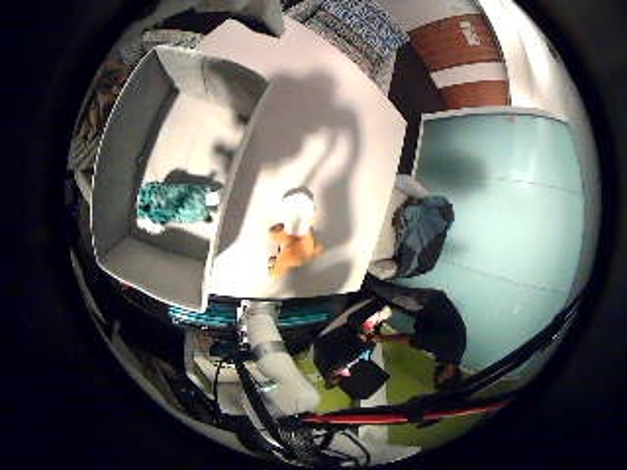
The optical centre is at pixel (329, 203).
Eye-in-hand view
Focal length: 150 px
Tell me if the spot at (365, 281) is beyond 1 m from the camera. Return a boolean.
true
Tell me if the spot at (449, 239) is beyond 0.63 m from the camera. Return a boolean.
true
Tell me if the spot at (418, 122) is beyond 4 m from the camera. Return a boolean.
false
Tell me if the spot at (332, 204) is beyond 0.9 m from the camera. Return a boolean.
false
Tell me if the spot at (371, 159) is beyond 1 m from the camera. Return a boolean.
false
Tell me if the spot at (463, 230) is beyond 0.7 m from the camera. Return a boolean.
true
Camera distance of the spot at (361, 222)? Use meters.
0.51 m
